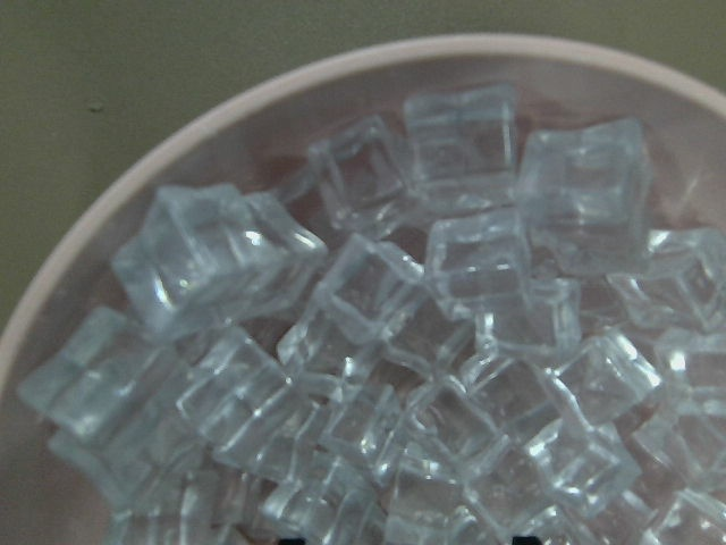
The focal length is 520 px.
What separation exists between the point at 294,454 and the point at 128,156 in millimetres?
117

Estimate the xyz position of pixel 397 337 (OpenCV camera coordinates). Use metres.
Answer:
(0.009, 0.018, 0.139)

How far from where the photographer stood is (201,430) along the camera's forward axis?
4.94 inches

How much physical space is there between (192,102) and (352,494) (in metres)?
0.139

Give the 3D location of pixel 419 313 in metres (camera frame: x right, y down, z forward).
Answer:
(0.014, 0.011, 0.134)

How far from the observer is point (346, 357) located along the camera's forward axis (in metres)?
0.141

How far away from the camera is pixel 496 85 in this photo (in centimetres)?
10.4

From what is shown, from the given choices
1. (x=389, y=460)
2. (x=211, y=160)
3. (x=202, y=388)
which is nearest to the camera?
(x=211, y=160)

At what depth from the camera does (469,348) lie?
0.140 metres

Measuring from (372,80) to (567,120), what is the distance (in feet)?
0.147

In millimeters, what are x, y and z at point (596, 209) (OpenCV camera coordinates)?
(51, -14, 116)

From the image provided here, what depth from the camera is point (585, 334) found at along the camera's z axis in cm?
14.0

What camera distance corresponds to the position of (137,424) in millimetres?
114

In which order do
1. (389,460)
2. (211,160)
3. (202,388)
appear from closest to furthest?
(211,160) < (202,388) < (389,460)

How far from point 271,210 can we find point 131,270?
0.031 meters

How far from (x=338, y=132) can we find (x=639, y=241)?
0.238 ft

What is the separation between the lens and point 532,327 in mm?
131

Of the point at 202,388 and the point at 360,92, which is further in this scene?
the point at 202,388

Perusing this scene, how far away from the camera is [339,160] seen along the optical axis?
0.118 meters

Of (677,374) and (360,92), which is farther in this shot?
(677,374)

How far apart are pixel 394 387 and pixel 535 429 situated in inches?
1.56

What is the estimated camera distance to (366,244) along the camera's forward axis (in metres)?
0.130
